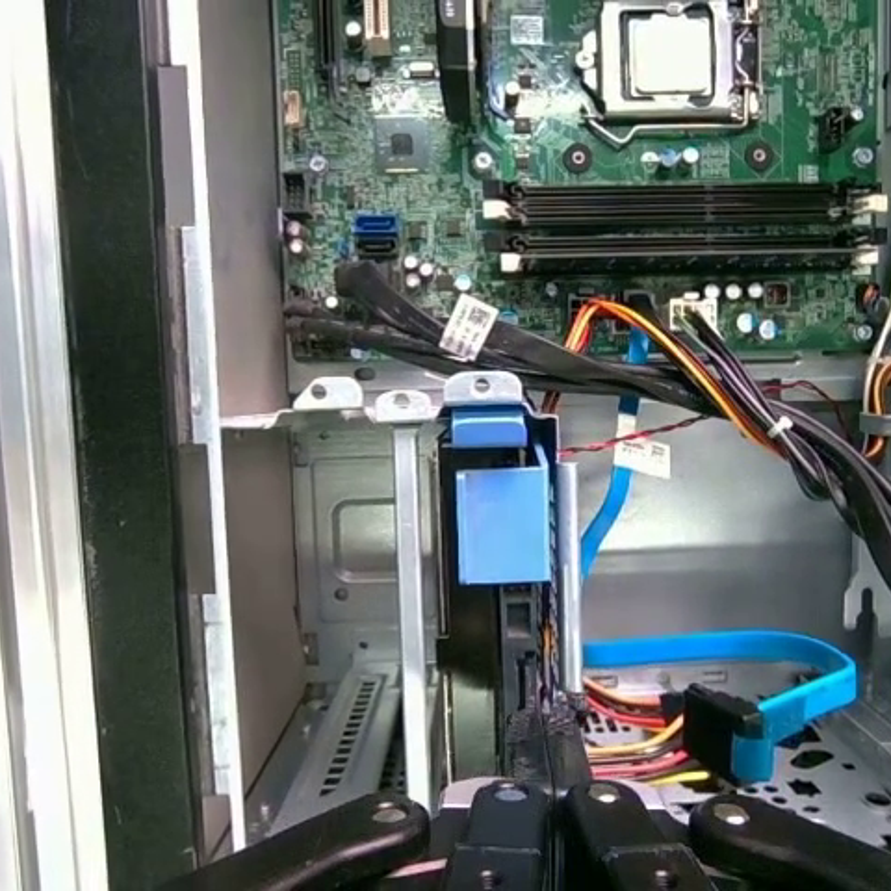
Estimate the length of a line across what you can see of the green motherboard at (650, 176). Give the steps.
True size ≈ 24.0 cm
Edges: (283, 176), (875, 176)
Size in the image = 875 - 283 = 592 px
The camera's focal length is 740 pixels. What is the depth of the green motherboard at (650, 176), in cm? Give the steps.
Distance from the camera = focal length × true size / size in the image = 740 × 24.0 / 592 = 30.0 cm
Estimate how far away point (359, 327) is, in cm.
24.9
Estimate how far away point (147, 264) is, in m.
0.143
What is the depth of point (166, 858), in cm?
15.2
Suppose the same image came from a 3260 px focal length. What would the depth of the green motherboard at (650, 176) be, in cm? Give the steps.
Distance from the camera = focal length × true size / size in the image = 3260 × 24.0 / 592 = 132.2 cm
